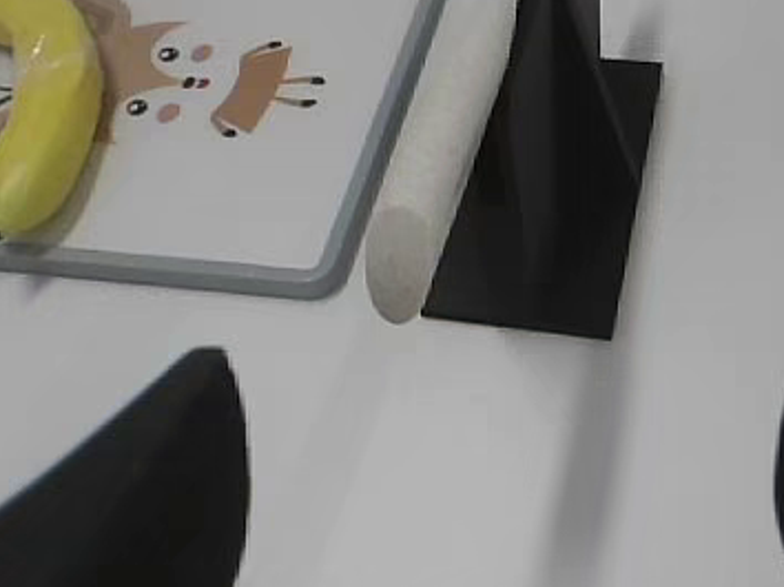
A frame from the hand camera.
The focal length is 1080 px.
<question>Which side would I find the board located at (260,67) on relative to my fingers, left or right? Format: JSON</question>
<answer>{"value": "left"}</answer>
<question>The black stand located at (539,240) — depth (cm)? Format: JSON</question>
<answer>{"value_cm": 41.0}</answer>
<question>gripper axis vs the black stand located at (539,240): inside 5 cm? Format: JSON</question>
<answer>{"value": false}</answer>
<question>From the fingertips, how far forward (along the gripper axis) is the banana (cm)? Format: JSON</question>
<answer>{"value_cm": 33.5}</answer>
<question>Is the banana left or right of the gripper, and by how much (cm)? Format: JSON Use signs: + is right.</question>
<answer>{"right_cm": -20.0}</answer>
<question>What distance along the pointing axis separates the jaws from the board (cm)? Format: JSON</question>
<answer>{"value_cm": 42.2}</answer>
